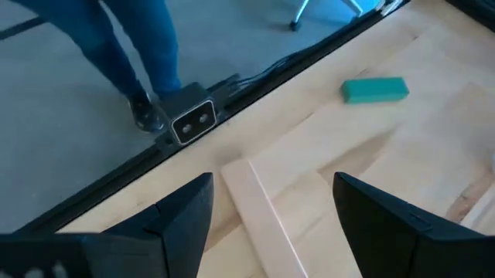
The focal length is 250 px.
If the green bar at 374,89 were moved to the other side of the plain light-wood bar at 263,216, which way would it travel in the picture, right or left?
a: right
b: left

b: left

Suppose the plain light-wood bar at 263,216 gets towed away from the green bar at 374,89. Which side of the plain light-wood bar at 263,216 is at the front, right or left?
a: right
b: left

b: left

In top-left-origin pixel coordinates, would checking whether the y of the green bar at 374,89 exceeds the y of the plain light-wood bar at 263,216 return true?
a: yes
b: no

b: no

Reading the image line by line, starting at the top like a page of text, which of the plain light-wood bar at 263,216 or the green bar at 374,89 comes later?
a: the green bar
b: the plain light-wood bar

b: the plain light-wood bar

